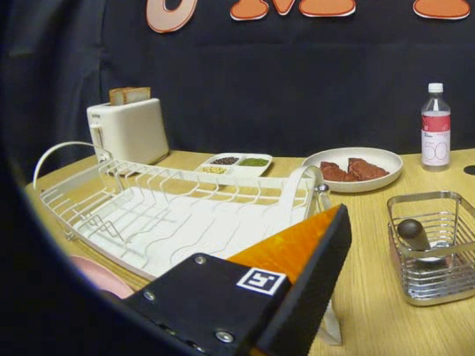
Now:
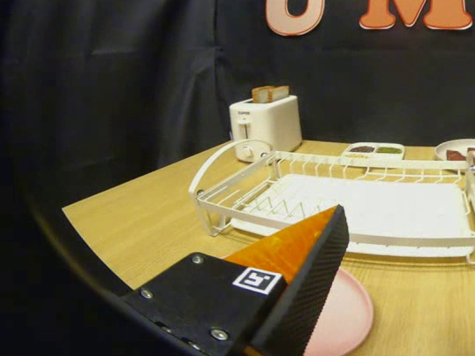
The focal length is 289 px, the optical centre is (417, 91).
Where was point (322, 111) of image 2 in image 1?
[194, 117]
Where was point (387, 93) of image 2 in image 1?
[257, 95]
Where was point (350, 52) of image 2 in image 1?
[222, 48]
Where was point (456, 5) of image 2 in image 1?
out of view
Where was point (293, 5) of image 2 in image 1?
out of view
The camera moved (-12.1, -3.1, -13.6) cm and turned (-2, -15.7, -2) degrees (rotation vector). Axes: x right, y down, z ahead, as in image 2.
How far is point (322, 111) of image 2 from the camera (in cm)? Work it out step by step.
Match in image 1: (194, 117)
Lens distortion: too large to triangulate
Estimated depth ≈ 92.7 cm
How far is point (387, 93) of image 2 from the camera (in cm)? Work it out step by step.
Match in image 1: (257, 95)
Lens distortion: too large to triangulate
Estimated depth ≈ 88.8 cm
